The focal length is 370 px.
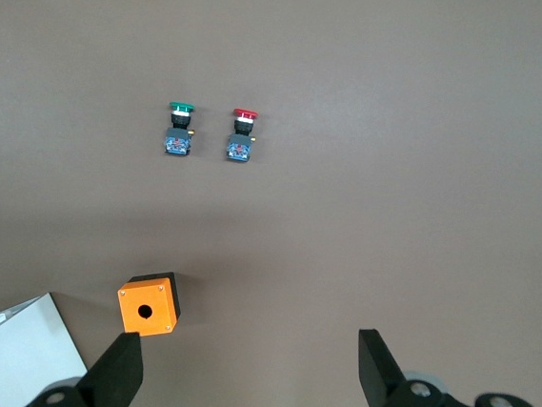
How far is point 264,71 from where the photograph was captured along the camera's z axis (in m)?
0.579

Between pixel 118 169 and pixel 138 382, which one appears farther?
pixel 118 169

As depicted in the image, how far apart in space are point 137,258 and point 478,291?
593 millimetres

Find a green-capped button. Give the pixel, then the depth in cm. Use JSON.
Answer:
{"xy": [180, 128], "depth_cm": 57.1}

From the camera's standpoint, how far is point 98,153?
1.942ft

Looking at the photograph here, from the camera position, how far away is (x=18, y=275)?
0.616 meters

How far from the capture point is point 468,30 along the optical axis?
0.576 metres

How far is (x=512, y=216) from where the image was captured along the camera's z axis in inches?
24.51

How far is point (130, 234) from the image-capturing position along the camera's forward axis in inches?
24.08

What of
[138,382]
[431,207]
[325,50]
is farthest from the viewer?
[431,207]

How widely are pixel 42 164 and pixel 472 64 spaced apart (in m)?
0.711

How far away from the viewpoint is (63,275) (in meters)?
0.618

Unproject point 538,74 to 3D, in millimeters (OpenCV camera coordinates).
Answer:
(435, -209, 588)

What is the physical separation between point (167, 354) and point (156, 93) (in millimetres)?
441

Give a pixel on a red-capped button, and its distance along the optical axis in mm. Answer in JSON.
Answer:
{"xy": [242, 134], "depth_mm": 585}

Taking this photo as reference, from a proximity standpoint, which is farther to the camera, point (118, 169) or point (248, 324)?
point (248, 324)

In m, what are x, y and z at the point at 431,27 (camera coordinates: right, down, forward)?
(0.254, -0.279, 0.574)

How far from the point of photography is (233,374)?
653 millimetres

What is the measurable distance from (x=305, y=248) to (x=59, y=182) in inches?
16.38
